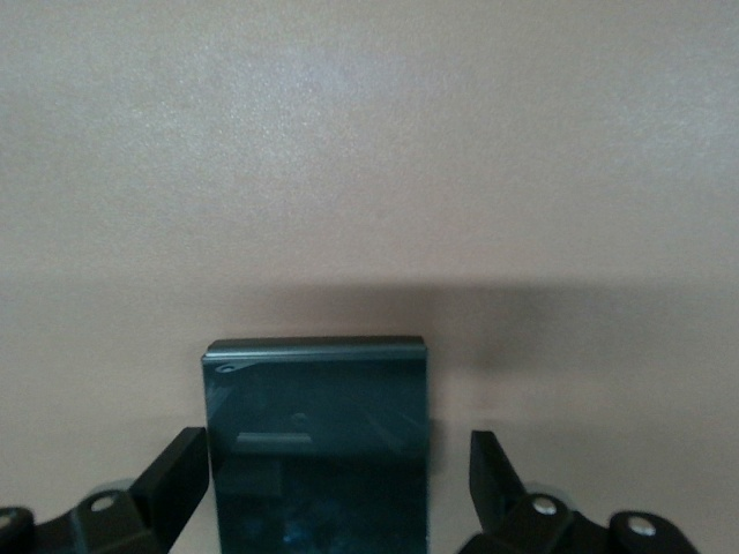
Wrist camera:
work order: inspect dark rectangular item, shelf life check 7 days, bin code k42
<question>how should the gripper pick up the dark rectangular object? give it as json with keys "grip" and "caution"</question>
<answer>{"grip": "close the fingers on its left and right sides", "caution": "squeeze gently, the smooth face could slip or scratch"}</answer>
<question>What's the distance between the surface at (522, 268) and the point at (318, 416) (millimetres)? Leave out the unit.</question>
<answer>84</answer>
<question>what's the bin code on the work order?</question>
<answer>the bin code is k42.</answer>
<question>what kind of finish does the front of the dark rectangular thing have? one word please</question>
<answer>glossy</answer>
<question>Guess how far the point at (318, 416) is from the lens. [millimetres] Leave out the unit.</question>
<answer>142</answer>
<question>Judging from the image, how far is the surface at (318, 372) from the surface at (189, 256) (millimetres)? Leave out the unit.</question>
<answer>59</answer>
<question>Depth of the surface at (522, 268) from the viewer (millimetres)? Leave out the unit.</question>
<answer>152</answer>
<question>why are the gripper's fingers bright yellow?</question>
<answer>they're black, not yellow</answer>
